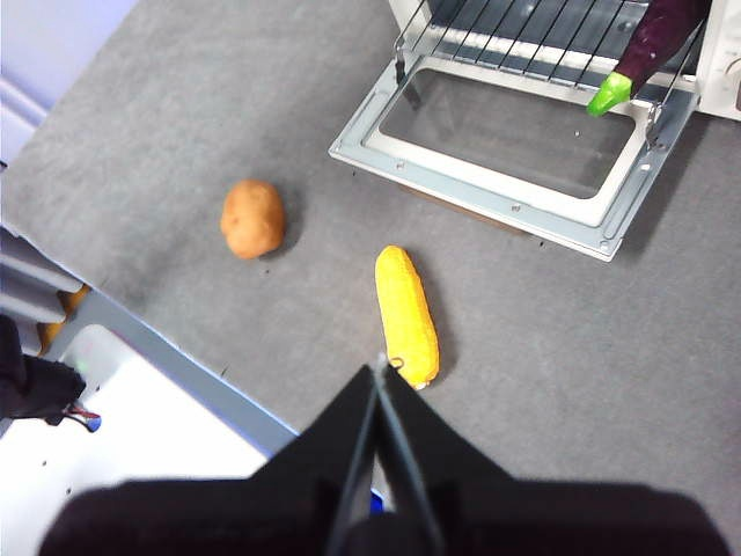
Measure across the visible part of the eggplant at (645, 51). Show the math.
Actual size ≈ 3.0 cm
Endpoints: (630, 39), (661, 65)
Apparent size = sqrt((661 - 630)^2 + (65 - 39)^2) = 40 px
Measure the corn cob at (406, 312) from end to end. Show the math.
Actual size ≈ 13.2 cm
Endpoints: (395, 246), (419, 388)
Apparent size = sqrt((419 - 395)^2 + (388 - 246)^2) = 144 px
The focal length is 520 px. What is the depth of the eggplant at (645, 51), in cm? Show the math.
Depth = focal length * actual size / apparent size = 520 * 3.0 / 40 = 39.0 cm
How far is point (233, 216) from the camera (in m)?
0.529
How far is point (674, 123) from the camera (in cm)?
42.1
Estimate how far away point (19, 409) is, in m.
0.494
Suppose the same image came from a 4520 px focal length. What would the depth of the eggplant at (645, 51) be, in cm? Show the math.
Depth = focal length * actual size / apparent size = 4520 * 3.0 / 40 = 339.0 cm
